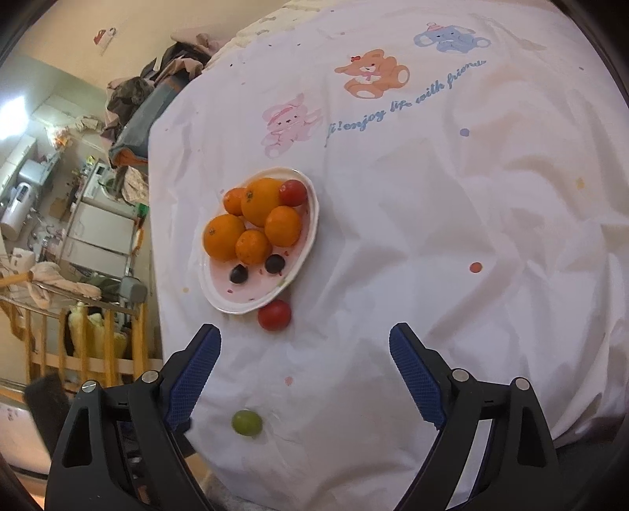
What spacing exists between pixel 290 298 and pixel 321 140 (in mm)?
208

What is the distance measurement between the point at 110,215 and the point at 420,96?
2948 mm

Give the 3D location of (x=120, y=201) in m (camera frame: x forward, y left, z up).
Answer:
(0.779, 0.775, 0.254)

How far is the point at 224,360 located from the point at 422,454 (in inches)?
9.61

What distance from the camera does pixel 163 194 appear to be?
0.456 meters

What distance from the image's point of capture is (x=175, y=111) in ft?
1.694

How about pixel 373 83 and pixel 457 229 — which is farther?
pixel 373 83

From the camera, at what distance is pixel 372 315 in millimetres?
195

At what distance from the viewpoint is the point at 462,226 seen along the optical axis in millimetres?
167

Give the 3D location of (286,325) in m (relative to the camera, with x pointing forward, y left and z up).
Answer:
(0.246, 0.019, -0.066)

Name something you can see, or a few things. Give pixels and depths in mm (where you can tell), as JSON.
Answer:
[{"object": "white tablecloth", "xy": [451, 219], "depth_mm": 175}, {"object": "white plate", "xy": [310, 235], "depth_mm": 239}, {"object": "red tomato", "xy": [293, 192], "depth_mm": 254}, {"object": "wooden rack", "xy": [59, 337]}, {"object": "green grape", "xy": [246, 423], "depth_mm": 206}]

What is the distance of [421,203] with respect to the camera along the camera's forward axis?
19.7 centimetres

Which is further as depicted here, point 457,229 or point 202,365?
point 457,229

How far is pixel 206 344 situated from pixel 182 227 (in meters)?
0.359

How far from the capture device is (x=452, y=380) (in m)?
0.066

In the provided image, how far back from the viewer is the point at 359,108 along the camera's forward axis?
269 mm

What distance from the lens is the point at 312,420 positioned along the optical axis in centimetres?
18.3

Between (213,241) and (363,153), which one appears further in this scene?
(213,241)
